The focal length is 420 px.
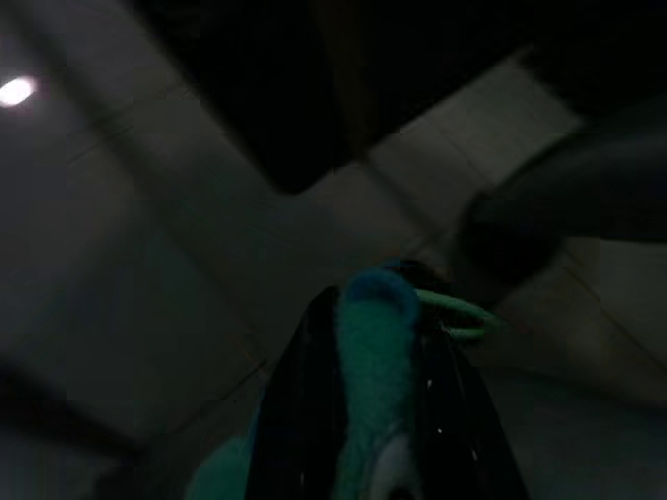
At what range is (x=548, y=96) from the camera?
2.949ft

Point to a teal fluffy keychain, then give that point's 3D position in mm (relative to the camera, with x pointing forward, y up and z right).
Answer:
(370,355), at (75, -19, 7)

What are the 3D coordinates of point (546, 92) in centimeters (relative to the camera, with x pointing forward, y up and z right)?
(90.2, 34.9, 46.6)

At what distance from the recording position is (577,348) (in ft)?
2.571

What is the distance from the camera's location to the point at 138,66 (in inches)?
31.94

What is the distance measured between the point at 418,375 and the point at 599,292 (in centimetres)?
90.2

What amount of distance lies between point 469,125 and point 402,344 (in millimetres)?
857

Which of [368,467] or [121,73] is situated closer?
[368,467]

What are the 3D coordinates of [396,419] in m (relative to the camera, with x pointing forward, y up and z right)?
(0.069, -0.028, 0.010)

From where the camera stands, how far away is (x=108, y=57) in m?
0.811

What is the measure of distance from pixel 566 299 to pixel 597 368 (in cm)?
13.8

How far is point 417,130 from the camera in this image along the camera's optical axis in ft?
2.712

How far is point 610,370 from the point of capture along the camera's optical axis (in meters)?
0.778

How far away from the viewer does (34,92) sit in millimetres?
783

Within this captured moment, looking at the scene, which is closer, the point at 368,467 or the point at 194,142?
the point at 368,467

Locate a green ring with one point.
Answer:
(459, 314)

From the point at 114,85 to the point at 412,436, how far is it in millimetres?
921

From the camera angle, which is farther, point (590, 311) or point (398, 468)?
point (590, 311)

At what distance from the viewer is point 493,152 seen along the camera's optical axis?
837mm
